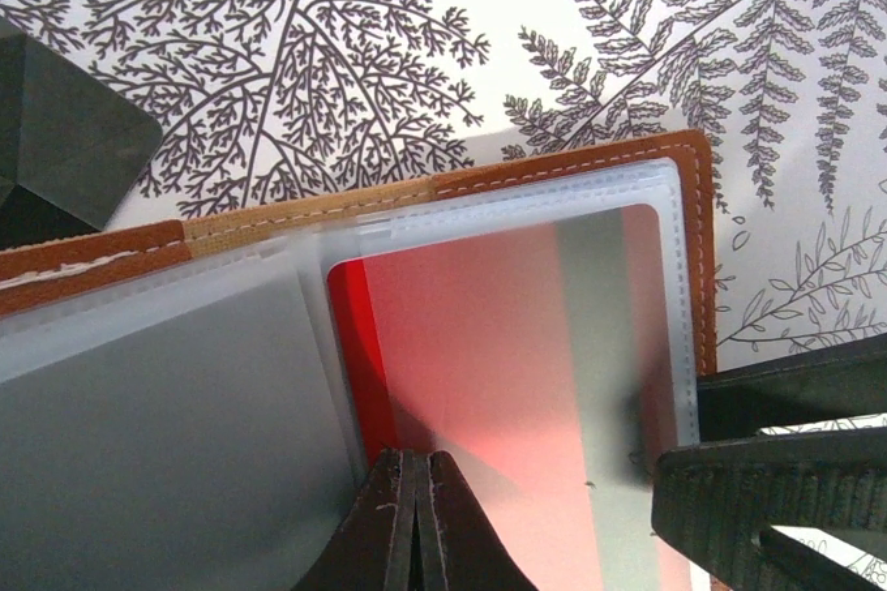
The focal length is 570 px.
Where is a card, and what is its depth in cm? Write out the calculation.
Location: (502, 324)
Endpoints: (359, 423), (672, 396)
Size in pixels = √((672 − 359)² + (423 − 396)²) = 314 px
Physical size ≈ 5.5 cm
Distance from the camera = focal length × physical size / size in pixels = 570 × 5.5 / 314 = 10.0 cm
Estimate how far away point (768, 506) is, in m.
0.080
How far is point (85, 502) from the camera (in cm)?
6.3
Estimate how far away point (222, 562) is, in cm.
7.6
